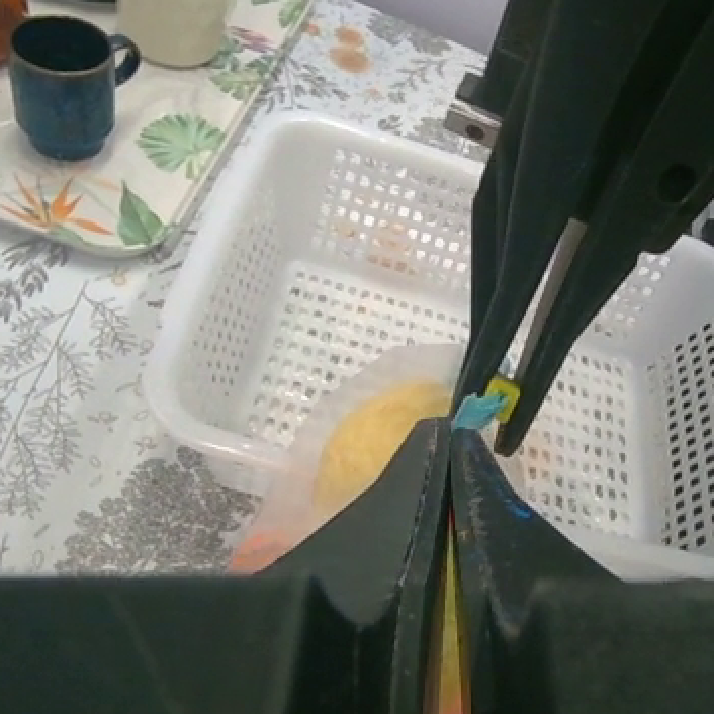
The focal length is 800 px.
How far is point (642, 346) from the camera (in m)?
0.61
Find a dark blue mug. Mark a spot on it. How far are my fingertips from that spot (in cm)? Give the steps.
Where the fingertips would meet: pixel (448, 435), depth ≈ 14.9 cm
Dark blue mug: pixel (63, 73), depth ≈ 49.6 cm
Ahead = object depth - fingertip depth = 49.6 - 14.9 = 34.7 cm
Right of the fingertips ≈ -24.6 cm
Down from the fingertips ≈ -18.5 cm
Distance = √(ahead² + right² + down²) = √(34.7² + (-24.6)² + (-18.5)²) = 46.4 cm
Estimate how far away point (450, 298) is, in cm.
59.6
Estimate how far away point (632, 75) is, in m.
0.17
